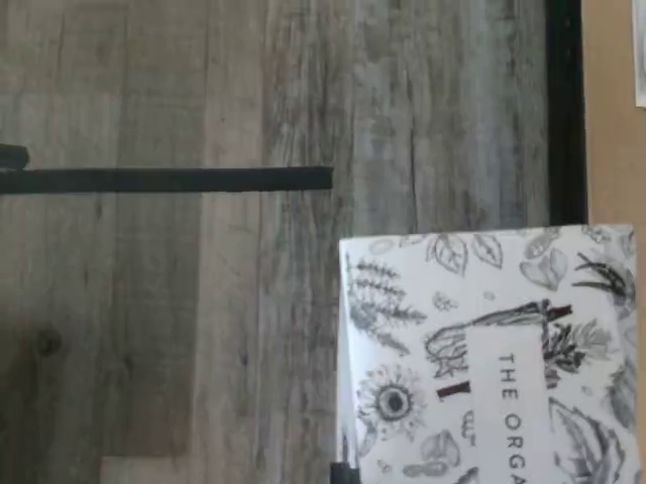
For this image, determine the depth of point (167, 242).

That's 472 millimetres.

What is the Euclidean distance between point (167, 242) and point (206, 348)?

It's about 88 millimetres.

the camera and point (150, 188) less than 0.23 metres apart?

nope

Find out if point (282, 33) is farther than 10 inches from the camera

yep

